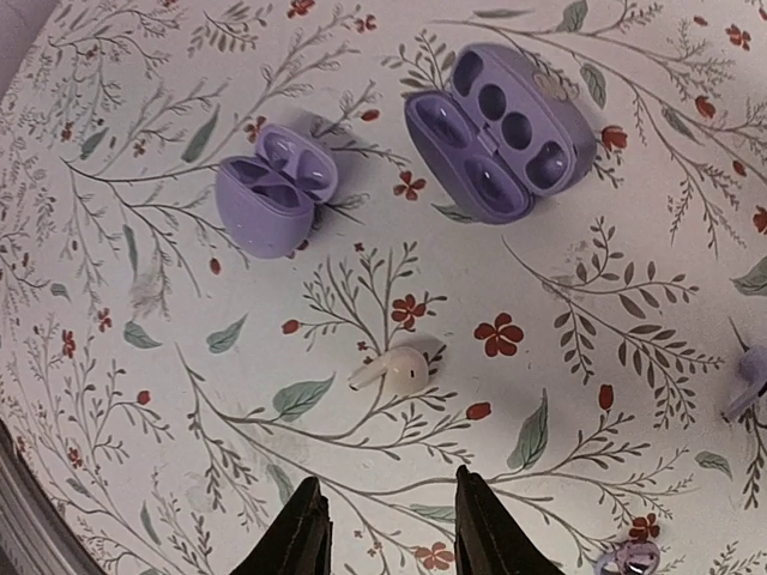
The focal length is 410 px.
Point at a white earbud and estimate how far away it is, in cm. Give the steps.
Position in the image: (403, 365)
Endpoints: (356, 370), (428, 370)
Span in the image = 428 − 356 = 72 px
Physical span ≈ 2.8 cm
Distance = focal length × physical span ÷ span in the image = 410 × 2.8 ÷ 72 = 15.9 cm
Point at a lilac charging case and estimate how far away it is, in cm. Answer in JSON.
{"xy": [505, 140], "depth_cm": 13.3}
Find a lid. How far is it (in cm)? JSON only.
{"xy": [296, 158], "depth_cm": 15.6}
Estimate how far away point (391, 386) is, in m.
0.15
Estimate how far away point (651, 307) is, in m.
0.13
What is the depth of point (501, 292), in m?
0.15
